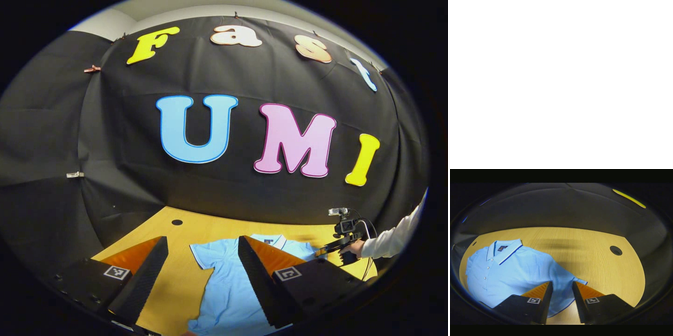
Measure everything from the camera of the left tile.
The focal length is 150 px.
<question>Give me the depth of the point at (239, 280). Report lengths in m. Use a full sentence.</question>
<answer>The point at (239, 280) has a depth from the camera of 0.326 m.</answer>
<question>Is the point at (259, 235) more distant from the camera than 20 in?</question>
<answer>Yes</answer>
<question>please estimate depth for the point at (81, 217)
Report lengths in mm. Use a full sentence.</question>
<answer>The camera sees the point at (81, 217) at a depth of 436 mm.</answer>
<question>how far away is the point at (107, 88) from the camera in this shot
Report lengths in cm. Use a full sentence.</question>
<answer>Along the camera's viewing axis, the point at (107, 88) is 54.0 cm out.</answer>
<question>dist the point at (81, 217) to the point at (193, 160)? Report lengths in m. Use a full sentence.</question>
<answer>The Euclidean distance from the point at (81, 217) to the point at (193, 160) measures 0.667 m.</answer>
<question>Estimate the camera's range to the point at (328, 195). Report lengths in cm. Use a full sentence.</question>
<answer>The point at (328, 195) has a depth from the camera of 58.9 cm.</answer>
